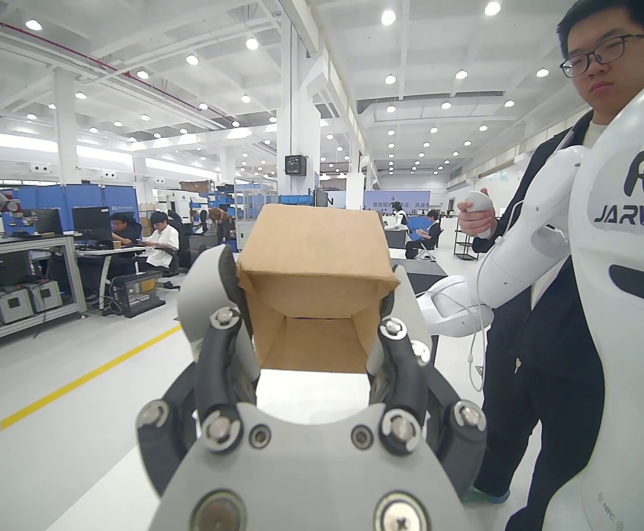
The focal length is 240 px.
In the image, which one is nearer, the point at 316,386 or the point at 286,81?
the point at 316,386

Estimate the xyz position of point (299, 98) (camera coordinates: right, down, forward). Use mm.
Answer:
(-285, -3174, 4396)

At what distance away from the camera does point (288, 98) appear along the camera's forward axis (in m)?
4.282

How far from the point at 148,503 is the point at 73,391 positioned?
1698 millimetres

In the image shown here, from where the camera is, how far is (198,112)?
5.869 m

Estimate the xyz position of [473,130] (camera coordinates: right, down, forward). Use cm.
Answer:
(436.4, -377.0, 633.1)

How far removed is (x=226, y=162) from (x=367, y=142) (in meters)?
4.165

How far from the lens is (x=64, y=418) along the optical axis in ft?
4.117

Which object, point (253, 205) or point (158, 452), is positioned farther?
point (253, 205)

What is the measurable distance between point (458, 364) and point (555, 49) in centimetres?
543.7

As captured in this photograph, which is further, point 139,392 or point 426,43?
point 426,43

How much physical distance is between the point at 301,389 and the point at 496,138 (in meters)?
8.726

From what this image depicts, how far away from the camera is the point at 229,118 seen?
20.920 feet

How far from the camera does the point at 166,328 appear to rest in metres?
2.308

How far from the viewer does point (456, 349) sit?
2.130 meters

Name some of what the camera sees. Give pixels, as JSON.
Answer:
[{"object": "carton", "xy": [318, 243]}]

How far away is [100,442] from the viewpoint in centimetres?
114.4

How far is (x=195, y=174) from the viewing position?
21.348ft
